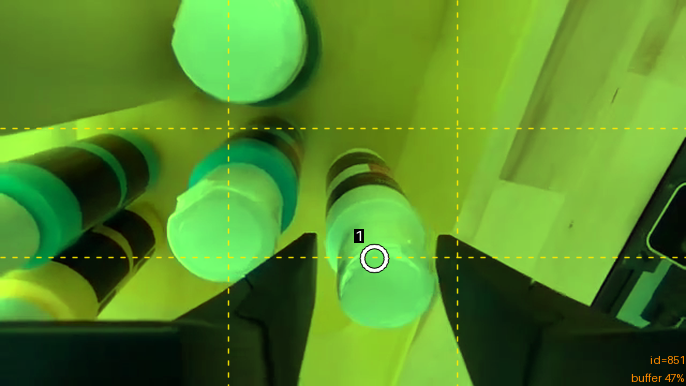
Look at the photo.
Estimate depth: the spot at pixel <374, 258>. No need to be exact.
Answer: 0.09 meters
